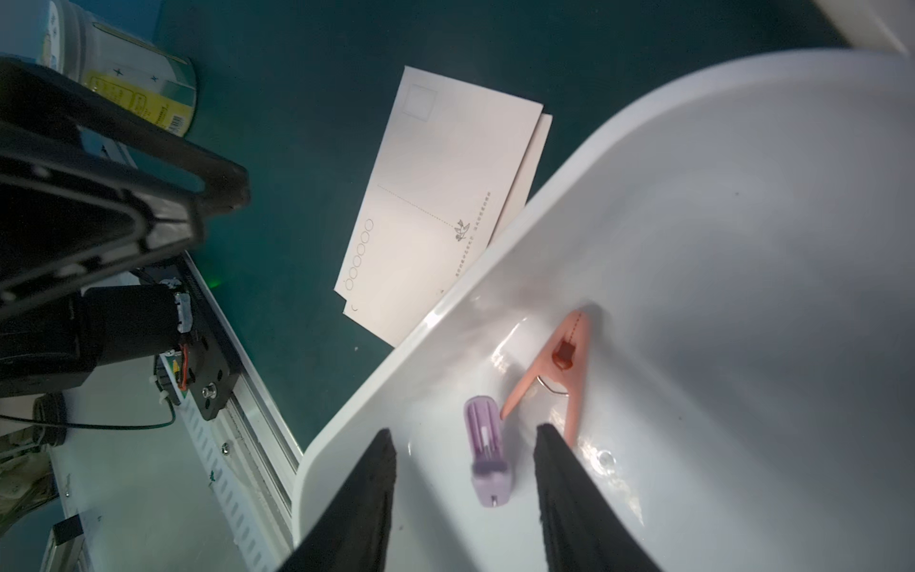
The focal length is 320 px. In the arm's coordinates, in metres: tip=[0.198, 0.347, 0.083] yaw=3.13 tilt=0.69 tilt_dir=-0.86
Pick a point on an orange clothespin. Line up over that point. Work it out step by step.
Orange clothespin: pixel (560, 362)
Going straight down, the gripper lands at: (523, 389)
Offset right in the picture ≈ 0.018 m
Offset up in the picture ≈ 0.015 m
Picture right, in the arm's axes = (cos(yaw), sin(yaw)) = (cos(3.13), sin(3.13)) = (-1.000, 0.012)
Picture up, in the arm's axes = (-sin(yaw), cos(yaw)) = (-0.012, -1.000)
Move = offset right × picture right + offset up × picture up = 0.018 × (-1.000, 0.012) + 0.015 × (-0.012, -1.000) = (-0.018, -0.015) m
New position = tip + move = (0.198, 0.347) + (-0.018, -0.015) = (0.180, 0.332) m
Length of the move = √((-0.018)² + (-0.015)²) = 0.023 m
Lined up before moving (within 0.02 m)? 0.023 ≥ 0.02, so no
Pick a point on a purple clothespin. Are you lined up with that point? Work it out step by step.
Purple clothespin: pixel (491, 467)
Going straight down, the gripper lands at: (523, 389)
Offset right in the picture ≈ -0.012 m
Offset up in the picture ≈ -0.031 m
Picture right, in the arm's axes = (cos(yaw), sin(yaw)) = (cos(3.13), sin(3.13)) = (-1.000, 0.012)
Picture up, in the arm's axes = (-sin(yaw), cos(yaw)) = (-0.012, -1.000)
Move = offset right × picture right + offset up × picture up = -0.012 × (-1.000, 0.012) + (-0.031) × (-0.012, -1.000) = (0.012, 0.031) m
New position = tip + move = (0.198, 0.347) + (0.012, 0.031) = (0.210, 0.378) m
Length of the move = √(0.012² + 0.031²) = 0.033 m
Lined up (within 0.02 m)? 0.033 ≥ 0.02, so no
